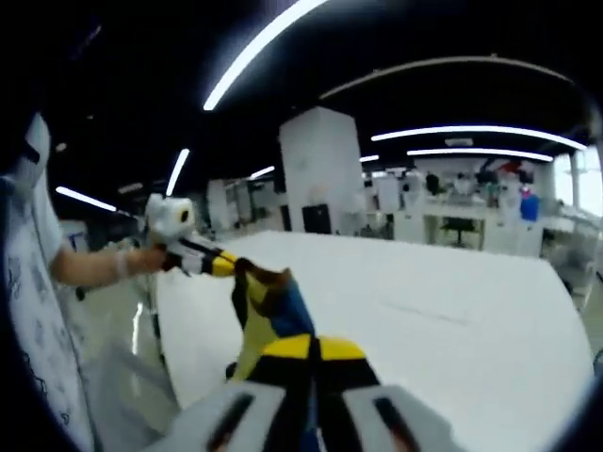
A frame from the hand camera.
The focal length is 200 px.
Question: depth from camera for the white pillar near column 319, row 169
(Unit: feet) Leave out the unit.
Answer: 9.7

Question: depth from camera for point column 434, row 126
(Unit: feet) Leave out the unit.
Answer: 11.1

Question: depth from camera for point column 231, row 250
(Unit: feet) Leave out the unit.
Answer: 4.5

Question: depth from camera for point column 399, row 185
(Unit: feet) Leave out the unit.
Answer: 7.6

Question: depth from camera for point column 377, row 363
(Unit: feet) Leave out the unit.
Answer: 1.1

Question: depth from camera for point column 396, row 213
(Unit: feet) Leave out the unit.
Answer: 7.5

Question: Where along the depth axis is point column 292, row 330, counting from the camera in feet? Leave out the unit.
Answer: 0.4

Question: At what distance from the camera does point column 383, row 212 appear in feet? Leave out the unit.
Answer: 8.1

